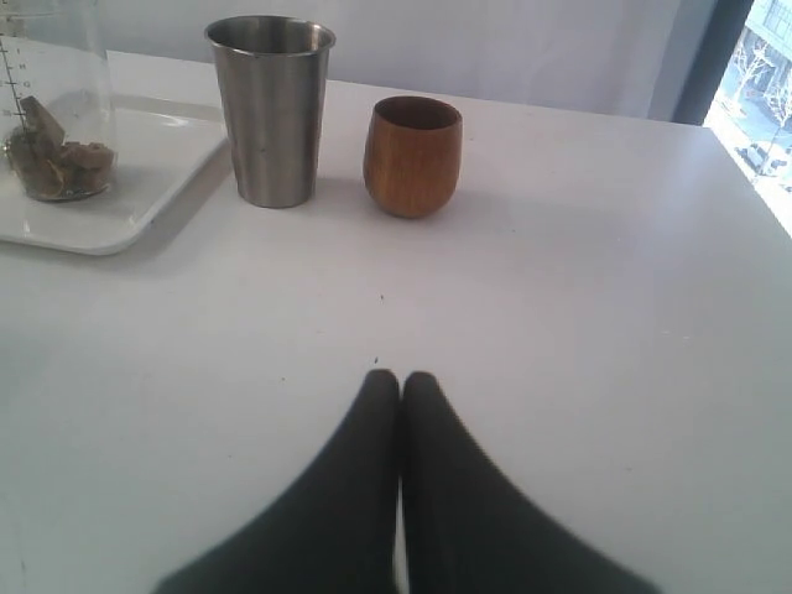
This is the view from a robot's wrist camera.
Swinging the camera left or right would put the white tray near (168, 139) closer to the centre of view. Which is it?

left

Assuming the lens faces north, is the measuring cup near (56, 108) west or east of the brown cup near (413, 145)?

west

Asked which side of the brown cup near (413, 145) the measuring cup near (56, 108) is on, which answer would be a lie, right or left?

right

